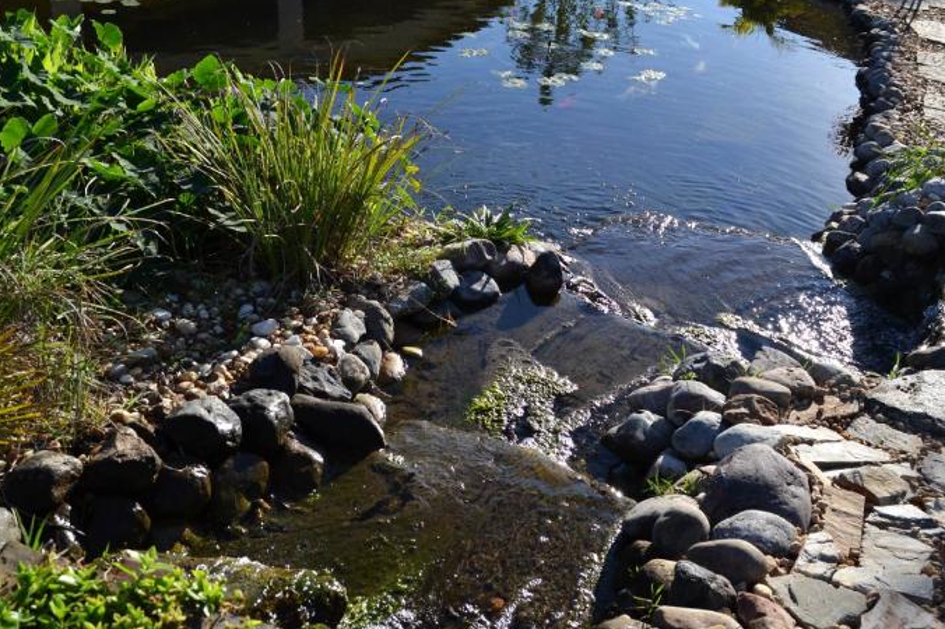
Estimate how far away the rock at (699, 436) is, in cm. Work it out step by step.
Endpoints: (673, 433), (719, 433)
Real span: about 17.3 cm
Apparent span = 719 - 673 = 46 px
Focal length: about 1060 px
Depth = focal length * real span / apparent span = 1060 * 17.3 / 46 = 398.7 cm
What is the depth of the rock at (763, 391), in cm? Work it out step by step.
Endpoints: (731, 384), (793, 401)
Real span: about 25.6 cm
Apparent span = sqrt((793 - 731)^2 + (401 - 384)^2) = 64 px
Depth = focal length * real span / apparent span = 1060 * 25.6 / 64 = 424.0 cm
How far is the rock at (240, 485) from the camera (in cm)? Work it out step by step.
Endpoints: (239, 452), (239, 522)
Real span: about 23.6 cm
Apparent span = 522 - 452 = 70 px
Depth = focal length * real span / apparent span = 1060 * 23.6 / 70 = 357.4 cm
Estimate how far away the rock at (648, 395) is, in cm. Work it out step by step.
Endpoints: (627, 398), (670, 398)
Real span: about 17.2 cm
Apparent span = 670 - 627 = 43 px
Depth = focal length * real span / apparent span = 1060 * 17.2 / 43 = 424.0 cm
